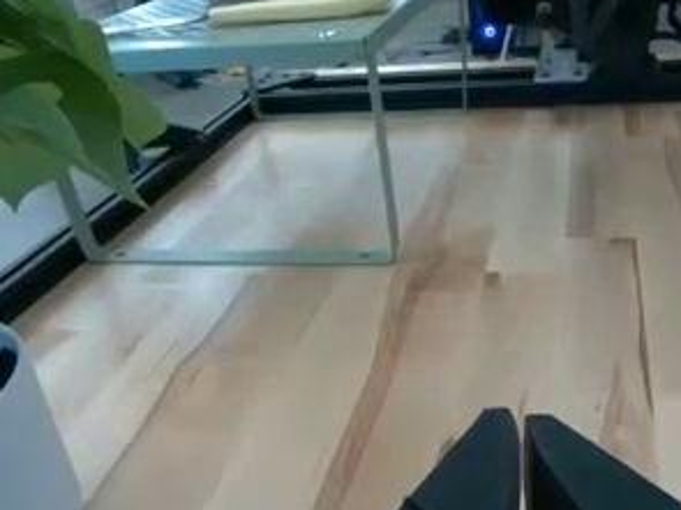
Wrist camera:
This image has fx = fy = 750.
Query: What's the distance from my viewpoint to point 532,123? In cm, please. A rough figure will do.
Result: 59cm.
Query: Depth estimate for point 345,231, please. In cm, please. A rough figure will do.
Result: Approximately 48cm.
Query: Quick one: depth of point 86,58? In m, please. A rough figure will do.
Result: That's 0.26m.
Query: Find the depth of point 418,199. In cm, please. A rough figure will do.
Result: It's 50cm away.
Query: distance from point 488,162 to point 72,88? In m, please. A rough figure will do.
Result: About 0.34m apart.
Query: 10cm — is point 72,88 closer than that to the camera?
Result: no
